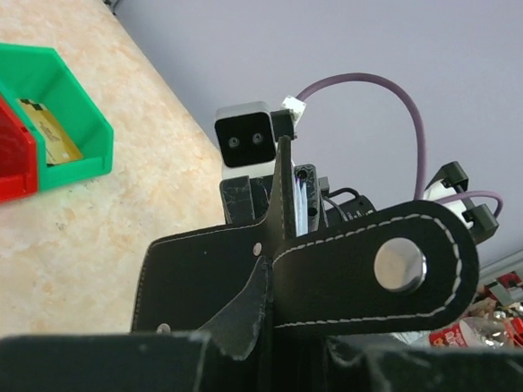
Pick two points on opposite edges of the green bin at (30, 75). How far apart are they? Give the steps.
True size ≈ 18.4 cm
Edge pixels: (15, 45), (85, 178)
Apparent size = √((85 - 15)² + (178 - 45)²) = 150 px
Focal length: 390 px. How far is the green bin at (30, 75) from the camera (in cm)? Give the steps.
Distance from the camera = focal length × true size / apparent size = 390 × 18.4 / 150 = 47.8 cm
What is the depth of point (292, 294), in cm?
9.9
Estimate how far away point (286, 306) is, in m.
0.10
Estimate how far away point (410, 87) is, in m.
0.80
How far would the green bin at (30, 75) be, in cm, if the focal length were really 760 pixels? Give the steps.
Distance from the camera = focal length × true size / apparent size = 760 × 18.4 / 150 = 93.2 cm
